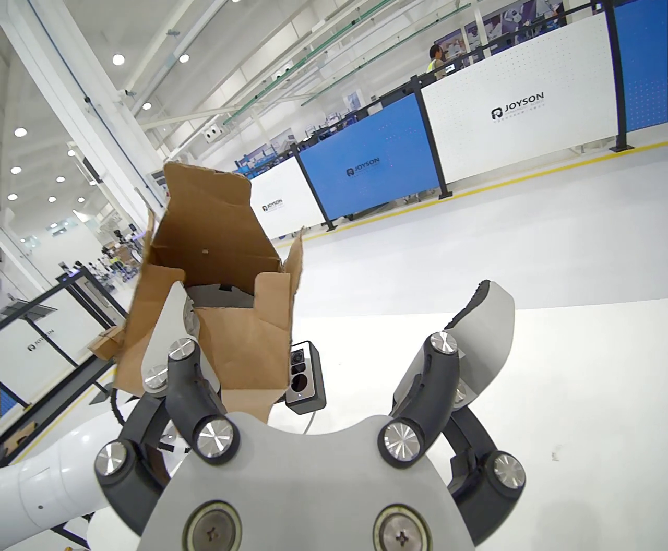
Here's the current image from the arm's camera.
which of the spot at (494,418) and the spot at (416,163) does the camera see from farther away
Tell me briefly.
That would be the spot at (416,163).
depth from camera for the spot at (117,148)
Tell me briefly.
309 cm from the camera.
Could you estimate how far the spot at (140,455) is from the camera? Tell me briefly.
Somewhere near 7 cm.
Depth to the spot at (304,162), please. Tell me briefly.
The depth is 296 cm.
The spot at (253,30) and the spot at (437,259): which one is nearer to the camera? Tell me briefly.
The spot at (437,259) is closer.
